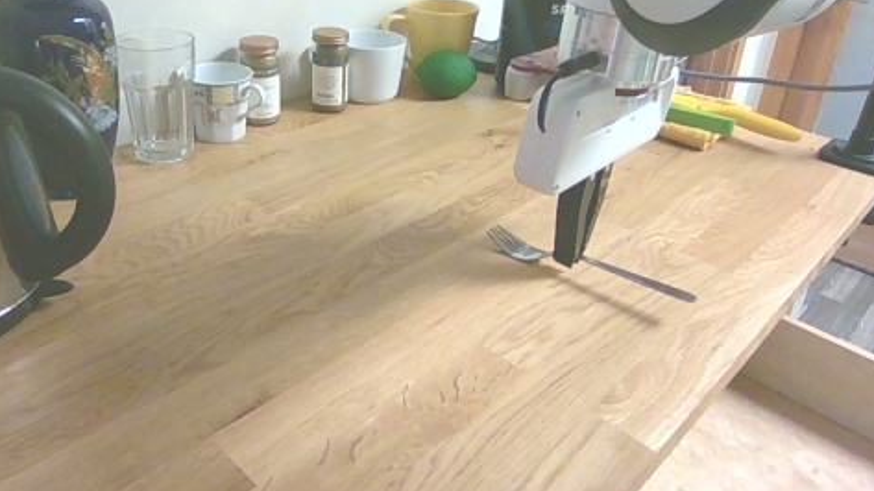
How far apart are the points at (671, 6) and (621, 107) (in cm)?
18.5
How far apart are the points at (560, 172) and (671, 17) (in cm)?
15.1
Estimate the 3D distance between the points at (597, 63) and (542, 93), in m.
0.06
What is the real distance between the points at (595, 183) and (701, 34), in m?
0.22
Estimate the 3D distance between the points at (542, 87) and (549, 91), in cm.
2.0
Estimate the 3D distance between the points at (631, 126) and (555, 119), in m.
0.12
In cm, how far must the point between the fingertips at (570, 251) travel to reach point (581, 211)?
5.3
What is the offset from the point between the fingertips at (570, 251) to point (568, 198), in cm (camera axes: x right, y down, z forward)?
-1.0, -4.9, -3.2
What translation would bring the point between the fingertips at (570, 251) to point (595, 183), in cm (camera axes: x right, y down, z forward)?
1.1, -6.1, -4.0
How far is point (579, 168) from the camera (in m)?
0.54
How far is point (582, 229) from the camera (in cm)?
60.5
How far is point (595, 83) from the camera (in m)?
0.52
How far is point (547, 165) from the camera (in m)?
0.51
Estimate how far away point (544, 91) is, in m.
0.49
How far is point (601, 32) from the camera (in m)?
0.52
